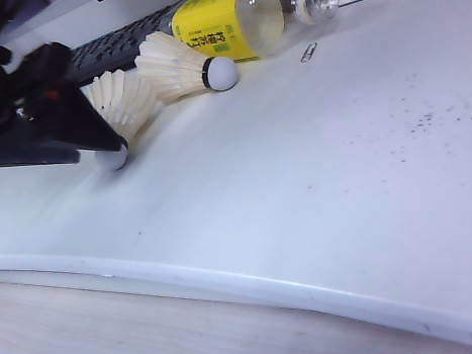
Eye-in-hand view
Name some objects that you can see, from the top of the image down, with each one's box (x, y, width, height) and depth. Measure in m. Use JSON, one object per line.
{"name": "black keyboard", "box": [73, 5, 104, 80], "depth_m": 0.589}
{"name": "white feather shuttlecock", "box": [135, 31, 104, 70], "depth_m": 0.396}

